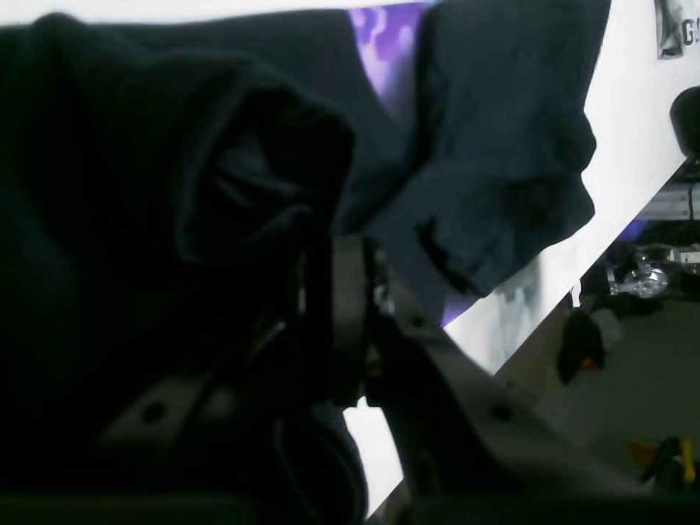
Point x=510, y=445 appears at a camera distance of 57 millimetres.
Comparing point x=169, y=36 with point x=535, y=106, the object at greater depth is point x=535, y=106.
Point x=491, y=92 has a depth from the camera of 235 millimetres.
Ranking point x=203, y=372 and point x=367, y=343 by depth, the farther comes out as point x=367, y=343.
Relative to the camera, point x=340, y=313 sits at a depth of 92 millimetres.
As the crow flies, point x=510, y=445 to point x=169, y=36 is 150 millimetres.
